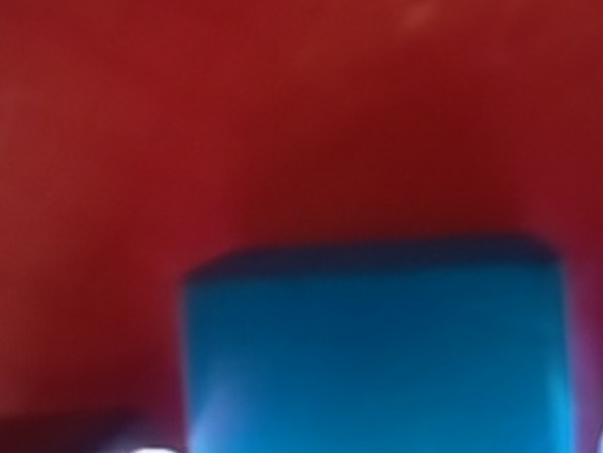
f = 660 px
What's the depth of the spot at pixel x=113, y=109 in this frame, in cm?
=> about 8.1cm
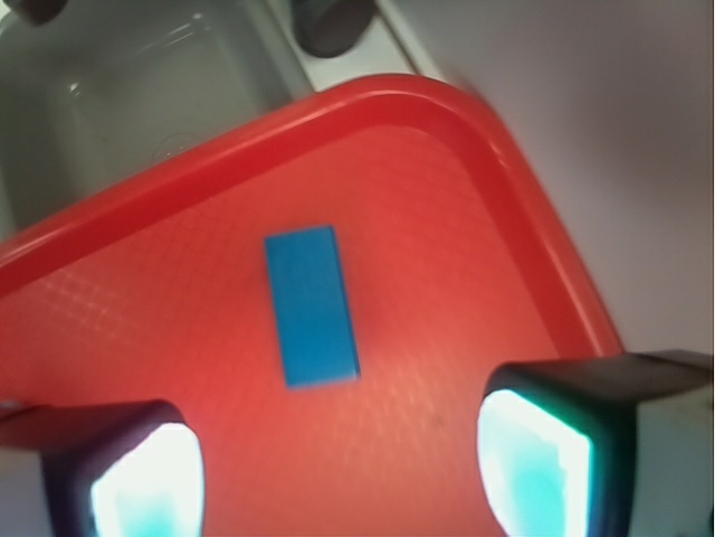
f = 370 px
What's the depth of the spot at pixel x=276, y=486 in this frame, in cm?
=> about 15.3cm
